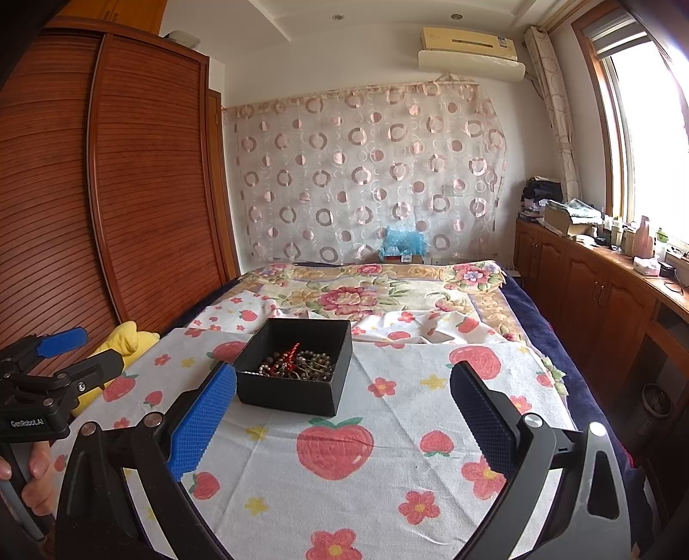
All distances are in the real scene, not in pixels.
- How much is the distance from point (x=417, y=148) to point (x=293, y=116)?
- about 1.03m
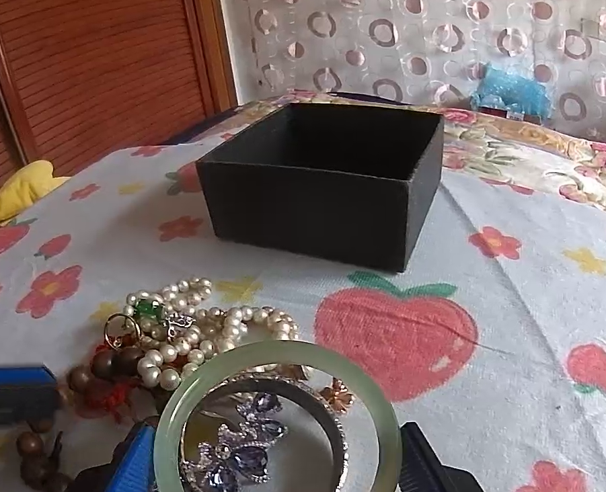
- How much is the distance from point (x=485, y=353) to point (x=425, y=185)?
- about 0.11m
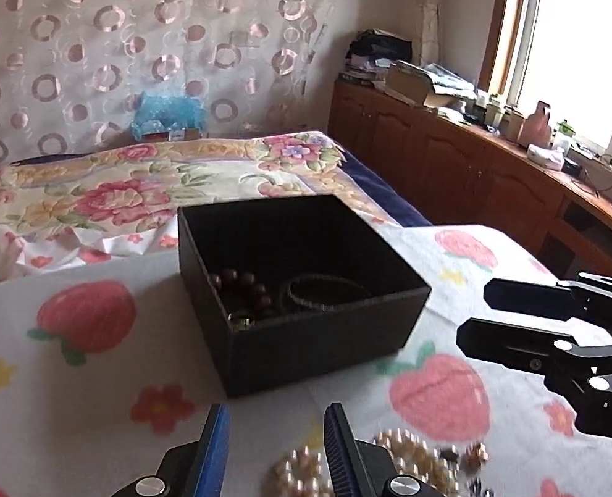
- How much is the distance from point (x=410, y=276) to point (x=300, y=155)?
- about 1.17m
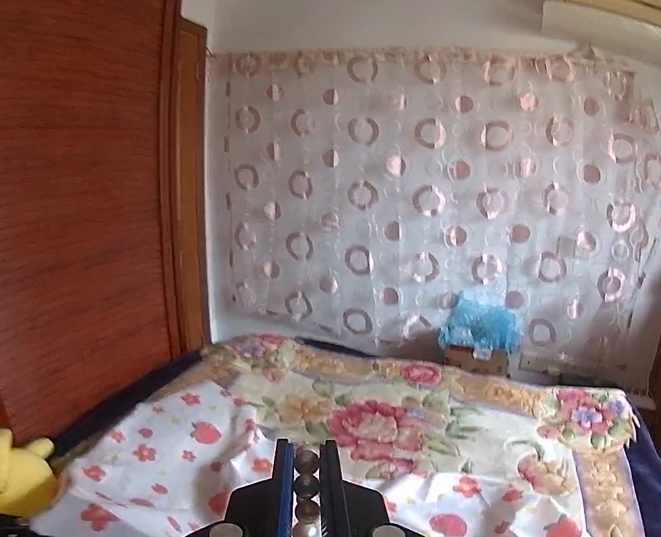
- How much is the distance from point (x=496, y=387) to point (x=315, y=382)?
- about 0.57m
